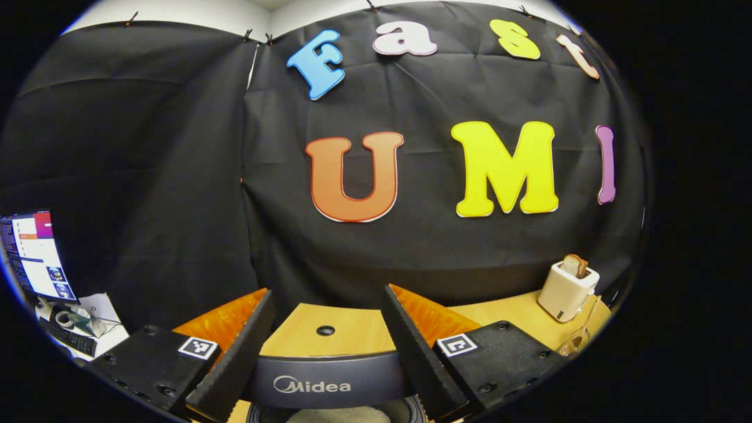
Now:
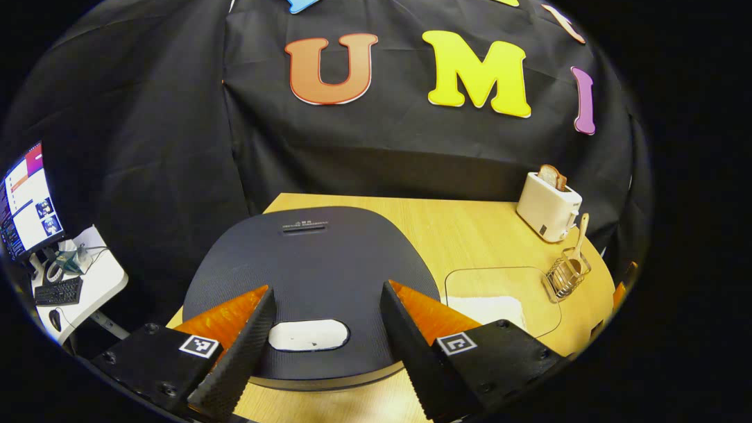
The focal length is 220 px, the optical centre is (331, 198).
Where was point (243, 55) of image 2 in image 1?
[262, 151]
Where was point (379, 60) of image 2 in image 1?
[405, 167]
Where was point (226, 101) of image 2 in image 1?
[245, 203]
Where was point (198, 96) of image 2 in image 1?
[215, 194]
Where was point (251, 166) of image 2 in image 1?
[269, 272]
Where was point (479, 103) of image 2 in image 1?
[508, 208]
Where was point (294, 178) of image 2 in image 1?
[315, 291]
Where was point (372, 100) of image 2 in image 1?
[398, 216]
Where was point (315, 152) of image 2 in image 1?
[337, 268]
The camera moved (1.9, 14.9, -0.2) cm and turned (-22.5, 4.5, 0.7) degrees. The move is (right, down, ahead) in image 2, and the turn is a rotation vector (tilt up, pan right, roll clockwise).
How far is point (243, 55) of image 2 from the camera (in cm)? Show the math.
In image 1: (262, 151)
Lens distortion: too large to triangulate
Depth by eye: about 60.6 cm
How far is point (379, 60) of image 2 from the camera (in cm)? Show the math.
In image 1: (405, 167)
Lens distortion: too large to triangulate
Depth by eye: about 52.4 cm
